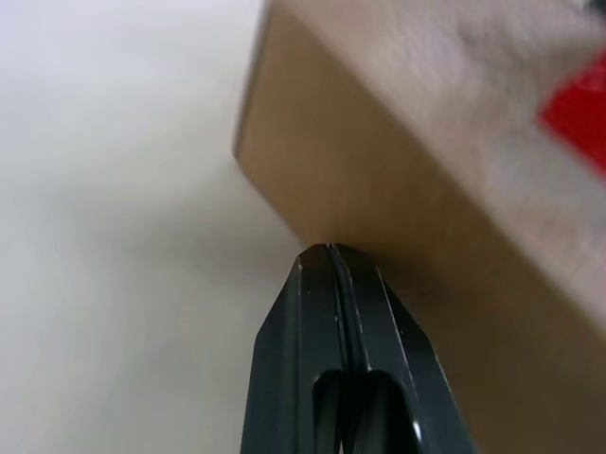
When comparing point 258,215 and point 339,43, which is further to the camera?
point 258,215

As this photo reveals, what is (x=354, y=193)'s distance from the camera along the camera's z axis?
0.082 m

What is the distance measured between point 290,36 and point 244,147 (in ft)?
0.149

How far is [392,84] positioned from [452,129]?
0.014 meters

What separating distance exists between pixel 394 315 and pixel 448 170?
0.089 feet

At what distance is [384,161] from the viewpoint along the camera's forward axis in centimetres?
7.2

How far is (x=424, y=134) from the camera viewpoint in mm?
66

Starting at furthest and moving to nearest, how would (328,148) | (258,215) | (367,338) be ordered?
(258,215) → (328,148) → (367,338)

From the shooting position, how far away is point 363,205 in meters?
0.081

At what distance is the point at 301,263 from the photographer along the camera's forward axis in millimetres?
76

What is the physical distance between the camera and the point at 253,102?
0.319ft

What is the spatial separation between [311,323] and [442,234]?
0.096ft

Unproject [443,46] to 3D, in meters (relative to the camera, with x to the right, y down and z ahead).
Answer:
(0.030, -0.039, 0.078)

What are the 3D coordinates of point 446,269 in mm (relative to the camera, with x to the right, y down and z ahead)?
(27, 8, 71)

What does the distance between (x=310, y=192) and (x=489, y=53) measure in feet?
0.171

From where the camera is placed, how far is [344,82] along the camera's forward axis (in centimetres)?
7.0

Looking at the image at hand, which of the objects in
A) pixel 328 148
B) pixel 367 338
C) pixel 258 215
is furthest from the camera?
pixel 258 215

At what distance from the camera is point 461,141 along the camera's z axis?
68mm

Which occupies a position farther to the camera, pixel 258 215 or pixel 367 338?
pixel 258 215

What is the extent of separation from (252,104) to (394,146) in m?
0.046

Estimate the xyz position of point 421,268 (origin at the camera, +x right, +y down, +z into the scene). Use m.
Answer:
(0.024, 0.008, 0.076)

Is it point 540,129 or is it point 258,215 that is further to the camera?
point 258,215

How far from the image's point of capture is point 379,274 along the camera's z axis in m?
0.074
